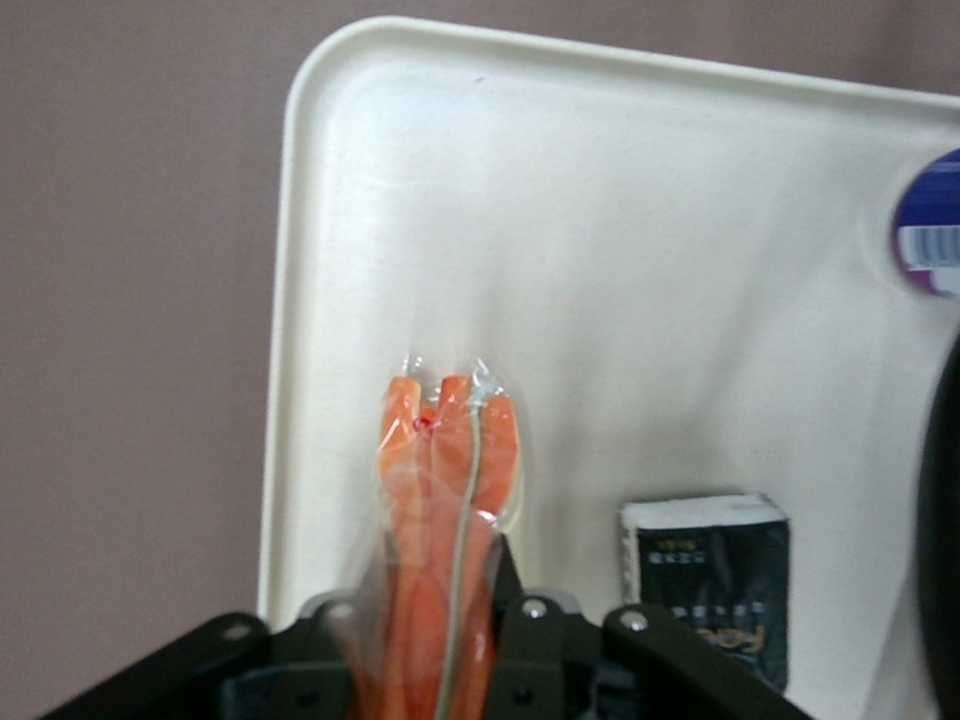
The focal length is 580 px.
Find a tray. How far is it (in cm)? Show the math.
Location: (651, 233)
Endpoints: (275, 323), (926, 410)
Apparent size = √((926 - 275)² + (410 - 323)²) = 657 px
Physical size ≈ 23.7 cm
Distance = focal length × physical size / apparent size = 580 × 23.7 / 657 = 20.9 cm
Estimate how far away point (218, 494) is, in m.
0.218
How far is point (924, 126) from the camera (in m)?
0.191
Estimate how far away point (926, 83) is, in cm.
18.9
